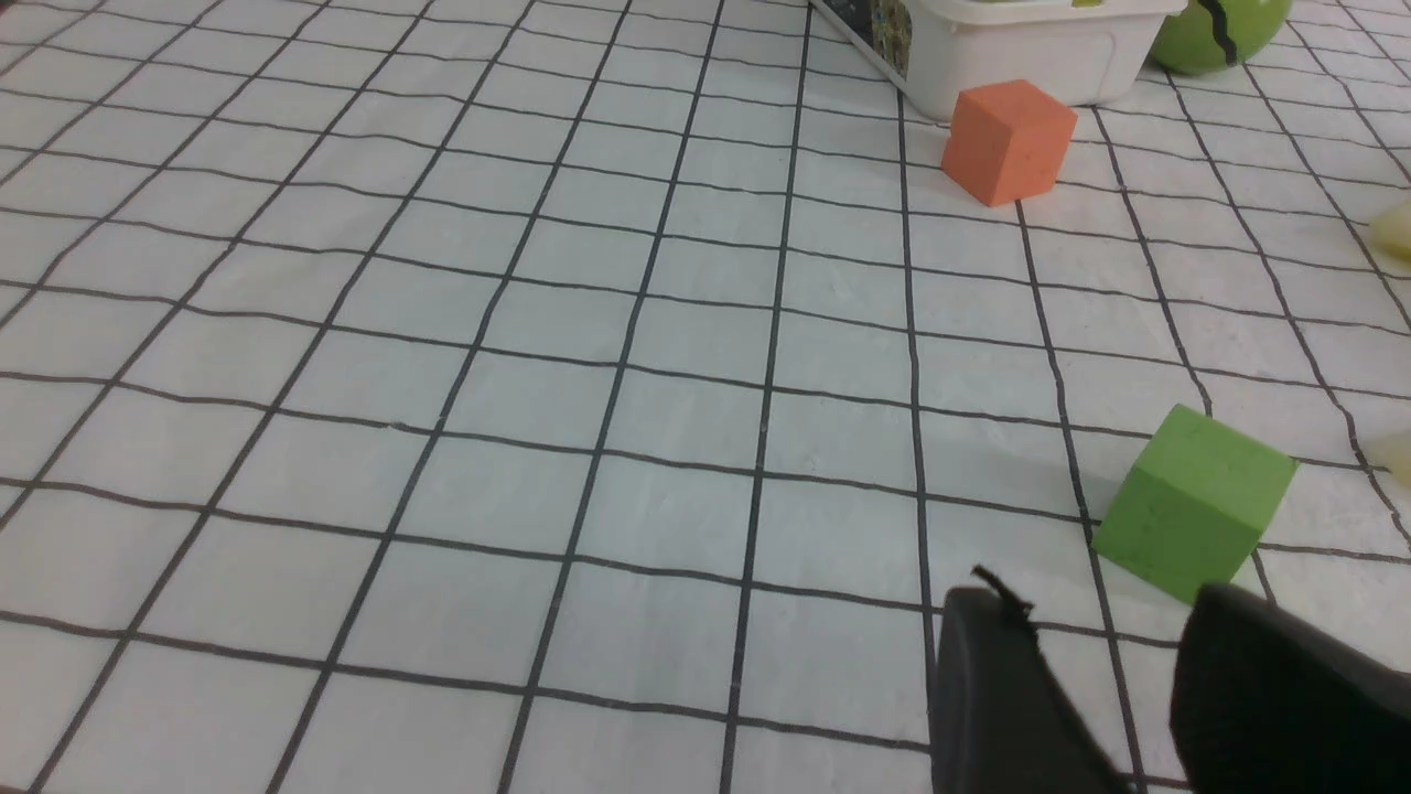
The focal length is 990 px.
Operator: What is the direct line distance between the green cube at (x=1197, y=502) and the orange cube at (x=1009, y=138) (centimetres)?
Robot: 19.1
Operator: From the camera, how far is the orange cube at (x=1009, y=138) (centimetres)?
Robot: 39.1
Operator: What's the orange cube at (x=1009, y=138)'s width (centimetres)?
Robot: 4.8
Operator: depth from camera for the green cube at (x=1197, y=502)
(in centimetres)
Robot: 25.2
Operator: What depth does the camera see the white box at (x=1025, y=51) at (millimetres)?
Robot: 439
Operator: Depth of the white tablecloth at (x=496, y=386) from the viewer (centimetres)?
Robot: 30.5
